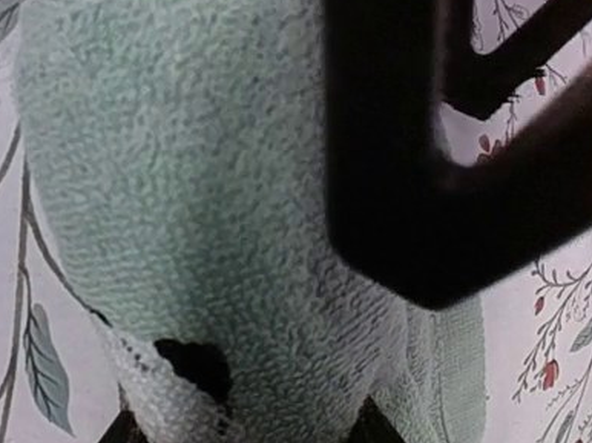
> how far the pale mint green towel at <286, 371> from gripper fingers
~0.038 metres
